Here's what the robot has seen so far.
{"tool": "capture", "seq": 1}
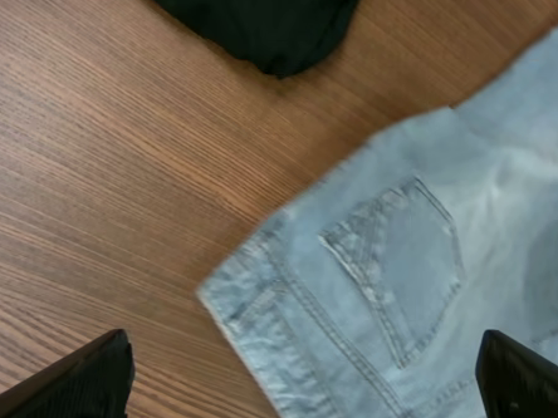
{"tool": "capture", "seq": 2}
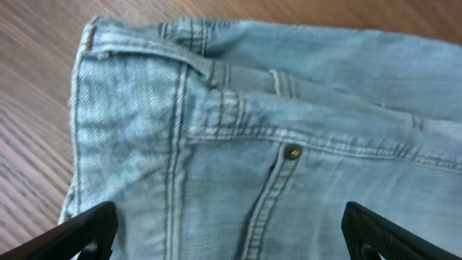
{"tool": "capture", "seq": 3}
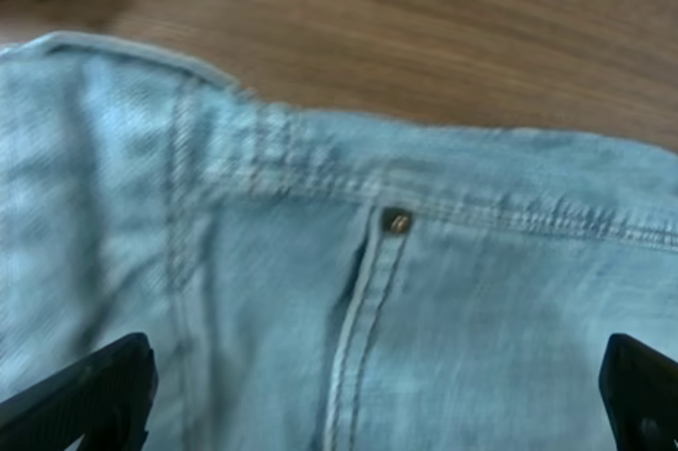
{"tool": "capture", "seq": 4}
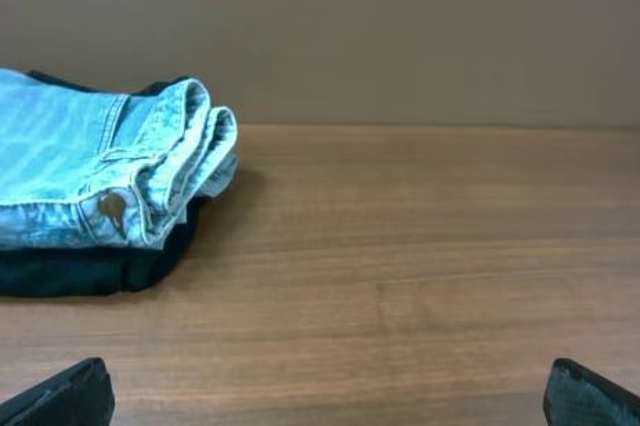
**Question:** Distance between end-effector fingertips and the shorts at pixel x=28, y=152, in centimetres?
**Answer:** 40.3 cm.

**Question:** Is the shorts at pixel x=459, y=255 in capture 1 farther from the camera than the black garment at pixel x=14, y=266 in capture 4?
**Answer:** Yes.

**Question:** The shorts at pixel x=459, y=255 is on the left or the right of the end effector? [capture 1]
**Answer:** Right.

